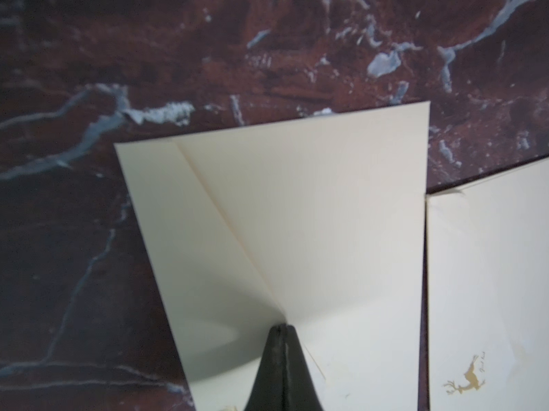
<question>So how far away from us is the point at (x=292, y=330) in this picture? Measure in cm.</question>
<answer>8.8</answer>
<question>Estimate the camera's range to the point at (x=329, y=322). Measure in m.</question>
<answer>0.101</answer>
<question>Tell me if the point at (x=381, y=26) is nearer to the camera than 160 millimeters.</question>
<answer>yes</answer>
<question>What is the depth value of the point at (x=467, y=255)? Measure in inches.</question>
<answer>4.3</answer>
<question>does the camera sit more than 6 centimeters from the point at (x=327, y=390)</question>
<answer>yes</answer>
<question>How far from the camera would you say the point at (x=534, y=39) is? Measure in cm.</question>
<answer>9.0</answer>
